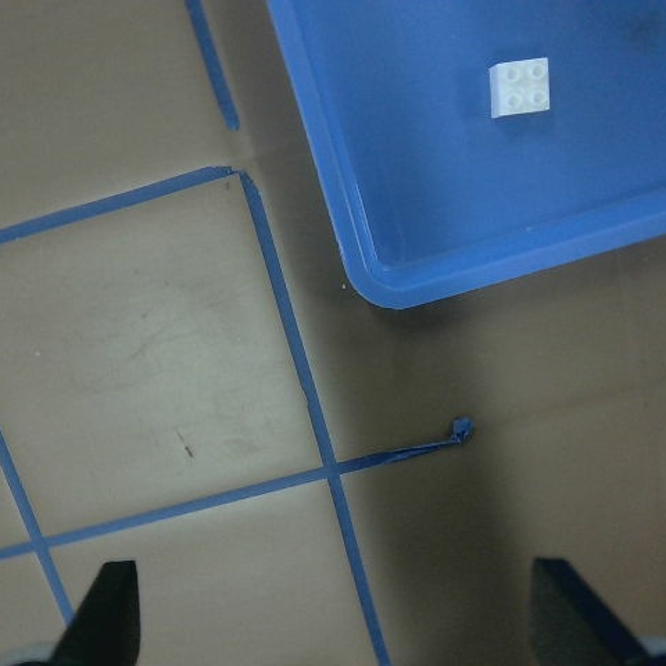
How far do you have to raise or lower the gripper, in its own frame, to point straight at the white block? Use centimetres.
up by 19.3cm
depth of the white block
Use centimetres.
approximately 41.3cm
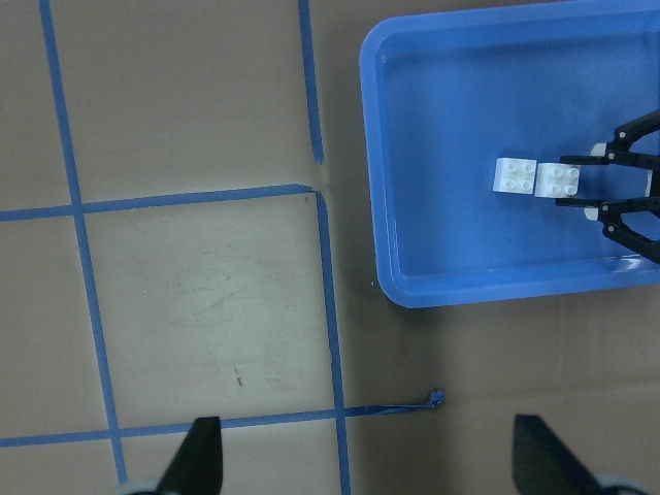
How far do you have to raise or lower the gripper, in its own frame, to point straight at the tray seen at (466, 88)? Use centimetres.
up by 18.1cm
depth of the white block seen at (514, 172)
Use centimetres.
approximately 45.6cm
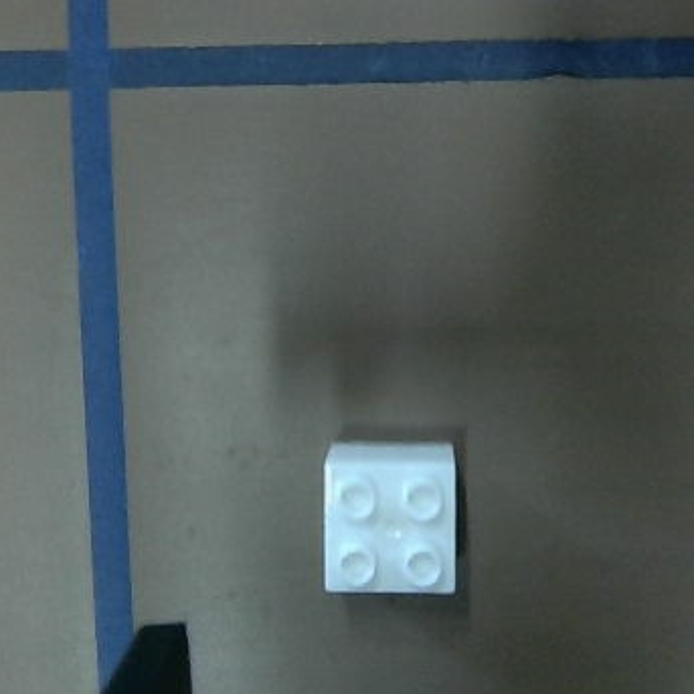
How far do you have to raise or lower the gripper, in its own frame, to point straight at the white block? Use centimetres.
up by 0.5cm
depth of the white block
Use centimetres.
approximately 22.0cm
